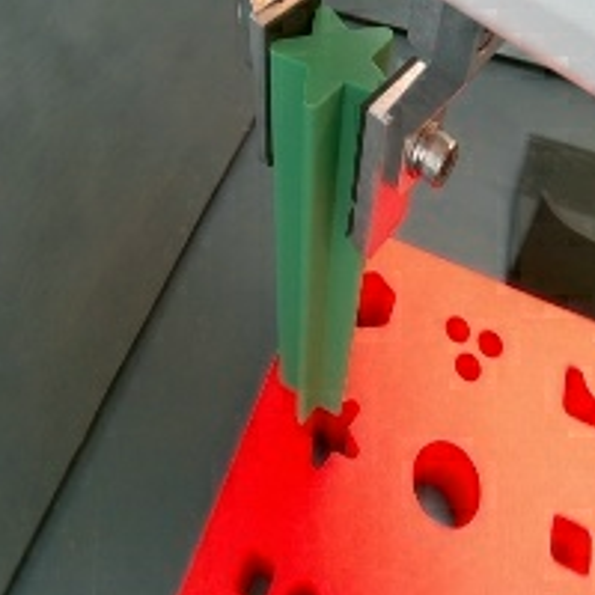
Operator: Let me know the depth of the point at <49, 138>. Measure in centimeters. Reply in plain English.
Robot: I'd say 30.4 centimetres.
Operator: Let me know the depth of the point at <81, 548>. Measure in centimeters. Reply in plain English.
Robot: I'd say 27.9 centimetres.
Operator: Let me know the depth of the point at <203, 287>. Measure in centimeters. Reply in plain English.
Robot: I'd say 36.2 centimetres.
Operator: Let me know the depth of the point at <415, 489>. Measure in centimeters. Reply in plain English.
Robot: I'd say 28.2 centimetres.
Operator: Let me know the depth of the point at <480, 477>. Measure in centimeters. Reply in plain English.
Robot: I'd say 24.4 centimetres.
Operator: Let me know the depth of the point at <58, 168>. Measure in centimeters. Reply in plain English.
Robot: I'd say 30.6 centimetres.
